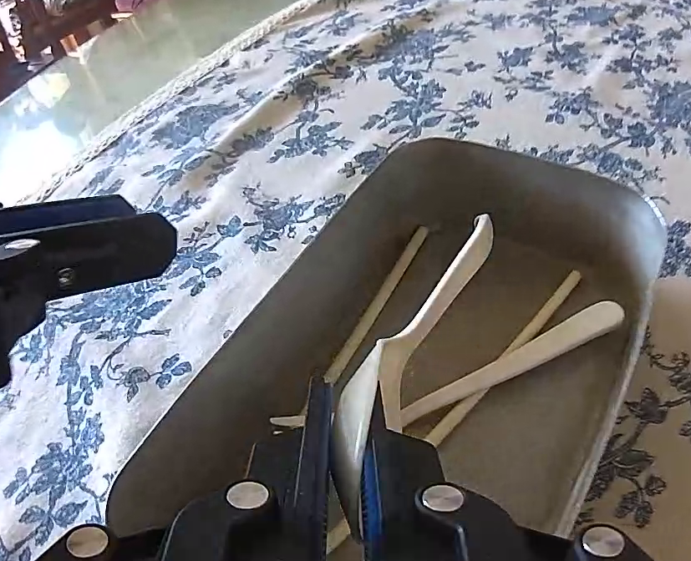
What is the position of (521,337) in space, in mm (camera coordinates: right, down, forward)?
(72, 24, 203)

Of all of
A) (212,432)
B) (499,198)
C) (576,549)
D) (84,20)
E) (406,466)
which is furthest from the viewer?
(84,20)

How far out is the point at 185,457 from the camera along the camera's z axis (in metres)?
0.16

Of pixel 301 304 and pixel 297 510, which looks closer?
pixel 297 510

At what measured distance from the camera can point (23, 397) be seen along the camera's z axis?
0.24 m

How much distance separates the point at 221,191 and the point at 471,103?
0.584ft

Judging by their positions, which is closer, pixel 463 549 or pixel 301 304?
pixel 463 549

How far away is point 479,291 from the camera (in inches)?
8.79

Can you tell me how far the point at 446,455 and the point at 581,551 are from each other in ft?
0.39

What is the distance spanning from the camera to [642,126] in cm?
27.5

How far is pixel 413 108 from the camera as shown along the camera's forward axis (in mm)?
339

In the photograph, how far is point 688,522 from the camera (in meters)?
0.14

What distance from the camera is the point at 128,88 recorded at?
19.01 inches

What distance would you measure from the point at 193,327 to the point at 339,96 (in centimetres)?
21.5

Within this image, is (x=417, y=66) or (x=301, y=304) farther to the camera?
(x=417, y=66)

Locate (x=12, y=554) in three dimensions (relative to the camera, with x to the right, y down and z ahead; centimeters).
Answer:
(-15.3, 12.7, 17.5)

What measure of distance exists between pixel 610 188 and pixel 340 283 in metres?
0.12

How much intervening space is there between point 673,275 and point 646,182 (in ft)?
0.23

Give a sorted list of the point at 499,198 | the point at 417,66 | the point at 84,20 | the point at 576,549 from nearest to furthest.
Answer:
the point at 576,549
the point at 499,198
the point at 417,66
the point at 84,20

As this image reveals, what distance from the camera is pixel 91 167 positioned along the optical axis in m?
0.38

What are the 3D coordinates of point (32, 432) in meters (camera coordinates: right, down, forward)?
(-0.160, 0.079, 0.221)

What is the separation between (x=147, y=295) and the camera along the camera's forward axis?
0.881 feet

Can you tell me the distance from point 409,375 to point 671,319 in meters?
0.12
